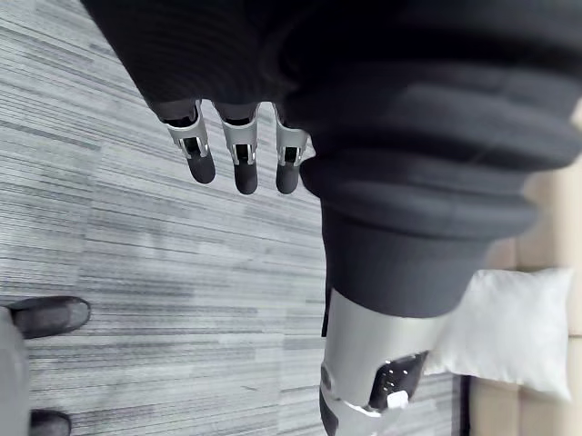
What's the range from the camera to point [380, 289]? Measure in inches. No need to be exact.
3 inches
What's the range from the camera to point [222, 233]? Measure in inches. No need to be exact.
25 inches
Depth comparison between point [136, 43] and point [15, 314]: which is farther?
point [15, 314]
